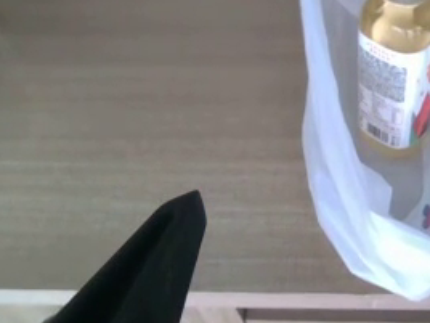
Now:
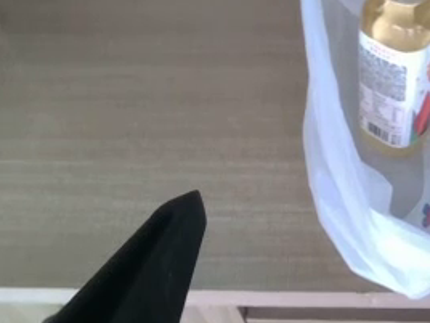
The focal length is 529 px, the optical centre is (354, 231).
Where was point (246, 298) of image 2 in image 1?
[245, 299]
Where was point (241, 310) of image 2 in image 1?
[240, 312]
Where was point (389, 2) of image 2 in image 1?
[388, 3]
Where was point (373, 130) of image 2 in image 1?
[372, 132]
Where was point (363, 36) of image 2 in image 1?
[362, 37]
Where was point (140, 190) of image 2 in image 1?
[139, 191]
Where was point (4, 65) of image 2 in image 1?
[3, 65]
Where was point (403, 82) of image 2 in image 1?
[403, 84]
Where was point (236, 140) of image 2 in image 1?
[236, 141]
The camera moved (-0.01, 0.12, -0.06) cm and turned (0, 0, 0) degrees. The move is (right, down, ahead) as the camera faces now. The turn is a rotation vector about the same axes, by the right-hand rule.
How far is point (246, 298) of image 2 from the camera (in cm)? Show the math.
Same point in image 1: (245, 299)
Lens distortion: small
Corrected for the turn = (245, 299) rotated by (0, 0, 0) degrees = (245, 299)
Parallax in x = 245 - 246 = -1 px, too small to triangulate
Depth by eye ≈ 42.4 cm
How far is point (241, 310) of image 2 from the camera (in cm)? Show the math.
Same point in image 1: (240, 312)
Lens distortion: small
Corrected for the turn = (240, 312) rotated by (0, 0, 0) degrees = (240, 312)
Parallax in y = 312 - 310 = 2 px, too small to triangulate
Depth by eye ≈ 50.9 cm
